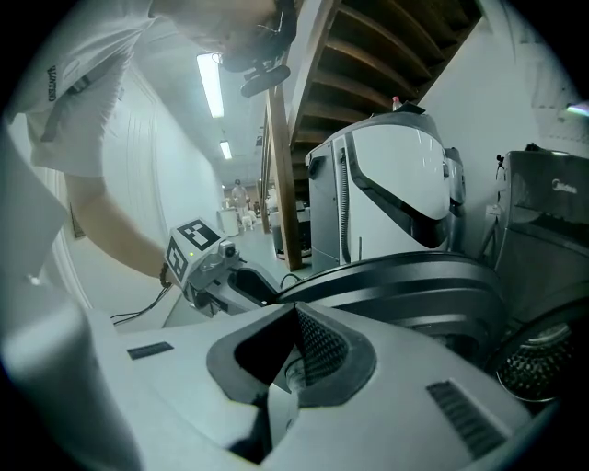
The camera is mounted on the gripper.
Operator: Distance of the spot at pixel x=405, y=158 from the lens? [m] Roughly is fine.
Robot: 0.3 meters.
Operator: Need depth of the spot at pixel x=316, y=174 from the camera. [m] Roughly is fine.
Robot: 0.7 meters.
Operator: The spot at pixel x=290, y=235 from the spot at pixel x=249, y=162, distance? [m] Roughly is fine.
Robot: 3.4 meters.
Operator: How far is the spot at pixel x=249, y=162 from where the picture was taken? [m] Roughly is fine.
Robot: 3.7 meters.
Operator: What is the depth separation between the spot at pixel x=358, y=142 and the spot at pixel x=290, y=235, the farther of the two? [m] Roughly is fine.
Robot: 1.0 meters.
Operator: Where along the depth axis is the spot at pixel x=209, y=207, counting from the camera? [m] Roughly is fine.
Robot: 2.6 meters.
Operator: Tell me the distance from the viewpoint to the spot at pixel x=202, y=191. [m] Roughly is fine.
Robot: 2.4 meters.
